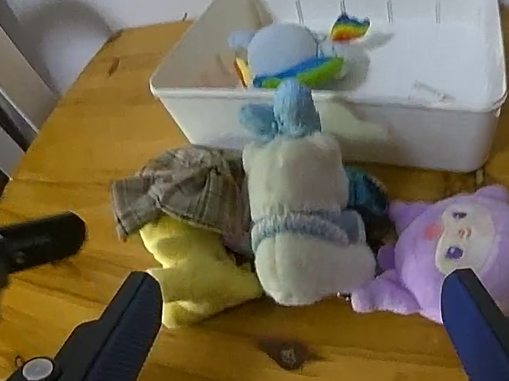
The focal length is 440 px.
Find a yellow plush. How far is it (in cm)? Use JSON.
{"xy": [202, 281], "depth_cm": 29.5}
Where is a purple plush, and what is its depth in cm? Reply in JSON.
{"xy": [477, 233], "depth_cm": 24.6}
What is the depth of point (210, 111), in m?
0.388
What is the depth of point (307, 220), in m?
0.272
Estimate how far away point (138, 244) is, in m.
0.384
